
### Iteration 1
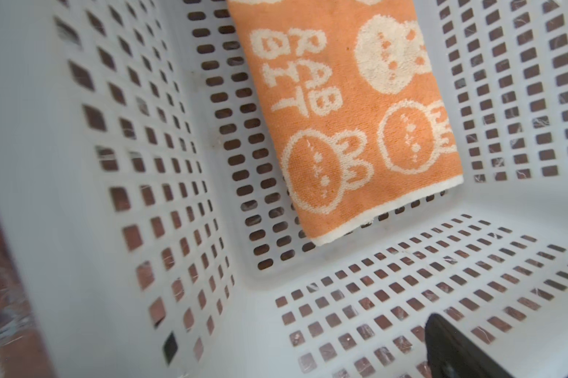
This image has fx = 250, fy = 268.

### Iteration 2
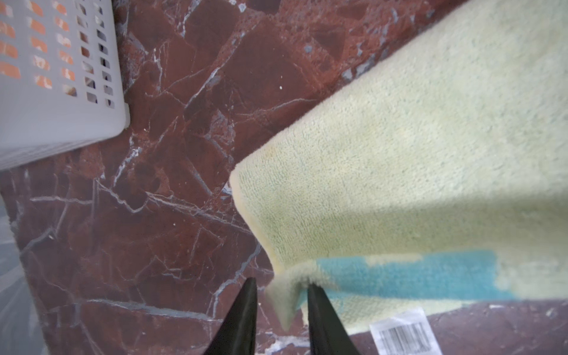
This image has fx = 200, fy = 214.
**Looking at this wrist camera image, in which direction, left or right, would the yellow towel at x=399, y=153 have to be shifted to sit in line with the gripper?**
left

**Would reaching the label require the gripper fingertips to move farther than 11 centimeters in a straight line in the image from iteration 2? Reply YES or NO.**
NO

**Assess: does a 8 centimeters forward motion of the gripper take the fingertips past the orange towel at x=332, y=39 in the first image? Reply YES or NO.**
NO

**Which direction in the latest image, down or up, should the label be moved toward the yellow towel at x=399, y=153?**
up

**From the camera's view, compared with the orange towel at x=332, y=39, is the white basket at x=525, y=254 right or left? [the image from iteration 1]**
right

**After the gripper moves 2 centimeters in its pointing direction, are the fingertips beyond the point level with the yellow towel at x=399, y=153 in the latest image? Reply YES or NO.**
NO

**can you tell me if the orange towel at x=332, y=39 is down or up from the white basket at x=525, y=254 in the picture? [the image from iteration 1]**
up

